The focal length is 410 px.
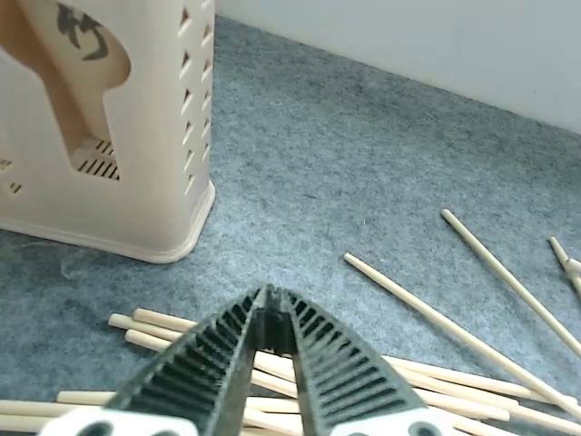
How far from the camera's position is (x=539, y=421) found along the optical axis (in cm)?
19.3

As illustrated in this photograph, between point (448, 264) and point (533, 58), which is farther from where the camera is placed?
point (533, 58)

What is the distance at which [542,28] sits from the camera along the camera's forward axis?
36.0 cm

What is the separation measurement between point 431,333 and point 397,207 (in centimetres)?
9.5

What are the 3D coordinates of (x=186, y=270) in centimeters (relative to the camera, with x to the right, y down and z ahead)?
(-6.2, 2.8, 22.3)

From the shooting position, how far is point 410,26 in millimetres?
394

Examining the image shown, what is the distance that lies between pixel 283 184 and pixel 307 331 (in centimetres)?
18.4

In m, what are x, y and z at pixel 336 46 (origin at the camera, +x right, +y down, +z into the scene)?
(0.037, -0.181, 0.432)

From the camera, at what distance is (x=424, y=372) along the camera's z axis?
7.97 inches

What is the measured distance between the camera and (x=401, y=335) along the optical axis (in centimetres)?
22.0

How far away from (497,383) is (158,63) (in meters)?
0.210

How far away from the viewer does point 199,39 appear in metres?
0.165

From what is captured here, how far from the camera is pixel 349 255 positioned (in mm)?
247

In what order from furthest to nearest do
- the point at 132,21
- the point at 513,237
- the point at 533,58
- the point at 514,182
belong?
the point at 533,58
the point at 514,182
the point at 513,237
the point at 132,21

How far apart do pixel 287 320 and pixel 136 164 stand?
105mm

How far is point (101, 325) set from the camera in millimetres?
195

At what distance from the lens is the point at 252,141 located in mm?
309

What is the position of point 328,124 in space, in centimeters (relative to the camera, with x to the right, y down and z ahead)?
(2.3, -7.8, 34.1)

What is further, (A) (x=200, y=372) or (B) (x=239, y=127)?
(B) (x=239, y=127)

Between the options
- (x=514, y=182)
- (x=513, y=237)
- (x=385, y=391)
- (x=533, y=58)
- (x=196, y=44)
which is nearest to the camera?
(x=385, y=391)

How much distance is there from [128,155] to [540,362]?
234 mm

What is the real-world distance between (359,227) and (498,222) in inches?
4.25
